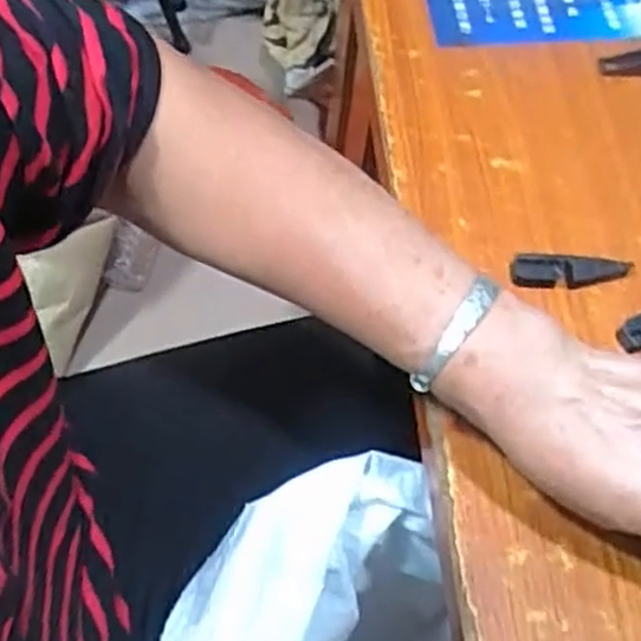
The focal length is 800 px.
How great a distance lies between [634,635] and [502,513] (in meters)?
0.077

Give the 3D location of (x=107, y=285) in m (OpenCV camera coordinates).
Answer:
(-0.293, -0.048, 1.087)

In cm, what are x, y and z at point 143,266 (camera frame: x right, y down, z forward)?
(-23.7, -7.2, 106.1)

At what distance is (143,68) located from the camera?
12.32 inches

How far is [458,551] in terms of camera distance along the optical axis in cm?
38.1

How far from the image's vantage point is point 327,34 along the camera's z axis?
3.434ft

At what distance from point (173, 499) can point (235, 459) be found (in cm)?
4.7

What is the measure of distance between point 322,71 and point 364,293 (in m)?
0.781

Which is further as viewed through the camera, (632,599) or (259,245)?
(632,599)

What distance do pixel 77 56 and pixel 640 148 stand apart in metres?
0.370

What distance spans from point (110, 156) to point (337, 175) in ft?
0.312

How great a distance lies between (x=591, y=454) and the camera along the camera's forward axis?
1.094ft

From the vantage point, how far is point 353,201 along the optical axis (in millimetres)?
337

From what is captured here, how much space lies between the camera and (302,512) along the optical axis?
47.2 centimetres

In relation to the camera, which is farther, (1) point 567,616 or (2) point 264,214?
(1) point 567,616

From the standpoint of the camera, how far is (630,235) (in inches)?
18.59

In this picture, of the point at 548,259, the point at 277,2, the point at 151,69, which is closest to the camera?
the point at 151,69

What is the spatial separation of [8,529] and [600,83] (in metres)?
0.443

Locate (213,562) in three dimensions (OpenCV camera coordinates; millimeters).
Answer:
(-62, 140, 463)

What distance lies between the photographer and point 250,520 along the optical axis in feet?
1.543

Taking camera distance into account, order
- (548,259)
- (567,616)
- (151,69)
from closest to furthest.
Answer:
(151,69) → (567,616) → (548,259)

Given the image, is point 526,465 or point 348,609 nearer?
point 526,465

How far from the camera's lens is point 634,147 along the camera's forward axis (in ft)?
1.679
